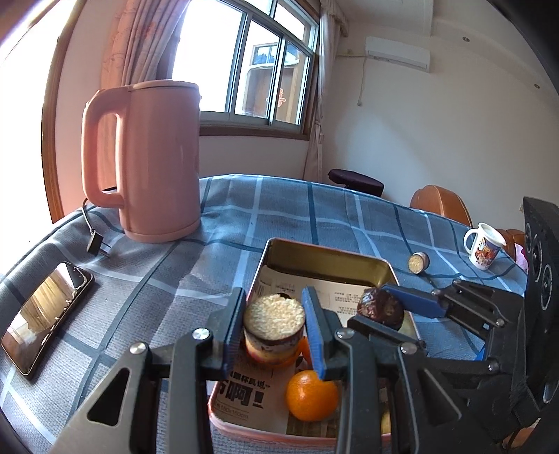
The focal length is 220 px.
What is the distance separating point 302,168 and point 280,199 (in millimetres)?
2138

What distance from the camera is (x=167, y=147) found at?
244mm

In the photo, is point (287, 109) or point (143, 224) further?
point (287, 109)

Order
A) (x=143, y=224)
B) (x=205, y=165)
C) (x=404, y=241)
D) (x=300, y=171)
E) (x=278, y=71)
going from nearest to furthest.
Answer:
(x=143, y=224)
(x=404, y=241)
(x=205, y=165)
(x=278, y=71)
(x=300, y=171)

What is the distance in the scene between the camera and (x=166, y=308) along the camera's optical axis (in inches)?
7.19

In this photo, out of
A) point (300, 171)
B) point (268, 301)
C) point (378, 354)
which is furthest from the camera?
point (300, 171)

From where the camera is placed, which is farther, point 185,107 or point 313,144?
point 313,144

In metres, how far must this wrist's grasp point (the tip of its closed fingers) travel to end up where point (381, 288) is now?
0.081

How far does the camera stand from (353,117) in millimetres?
2130

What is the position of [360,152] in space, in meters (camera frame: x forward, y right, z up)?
(2.264, 1.041, 1.043)

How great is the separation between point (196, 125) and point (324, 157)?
252.6 cm

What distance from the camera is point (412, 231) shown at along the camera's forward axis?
41.0 centimetres

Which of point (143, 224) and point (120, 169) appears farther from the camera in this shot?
point (143, 224)

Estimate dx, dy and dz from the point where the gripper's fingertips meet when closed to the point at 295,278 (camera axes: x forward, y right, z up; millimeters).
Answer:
(125, 28, -13)

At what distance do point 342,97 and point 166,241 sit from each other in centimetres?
268.1

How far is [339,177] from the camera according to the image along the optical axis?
79.29 inches

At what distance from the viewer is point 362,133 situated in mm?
2156

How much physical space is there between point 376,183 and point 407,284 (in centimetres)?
198.0

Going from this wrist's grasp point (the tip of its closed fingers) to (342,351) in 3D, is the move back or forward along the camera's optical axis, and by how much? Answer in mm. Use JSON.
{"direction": "back", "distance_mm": 59}

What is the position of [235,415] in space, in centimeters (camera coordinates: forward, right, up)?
(10.6, -2.6, -11.9)

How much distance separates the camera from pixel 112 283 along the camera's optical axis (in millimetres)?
191

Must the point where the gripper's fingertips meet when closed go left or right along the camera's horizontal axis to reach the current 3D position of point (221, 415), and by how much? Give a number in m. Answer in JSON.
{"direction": "left", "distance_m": 0.034}

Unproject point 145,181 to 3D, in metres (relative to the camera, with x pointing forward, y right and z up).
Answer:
(0.245, -0.173, 0.078)

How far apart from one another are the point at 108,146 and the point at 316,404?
3.228 feet

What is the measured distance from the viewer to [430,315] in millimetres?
122

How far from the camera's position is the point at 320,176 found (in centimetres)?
243.3

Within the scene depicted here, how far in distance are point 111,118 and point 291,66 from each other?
1.865 meters
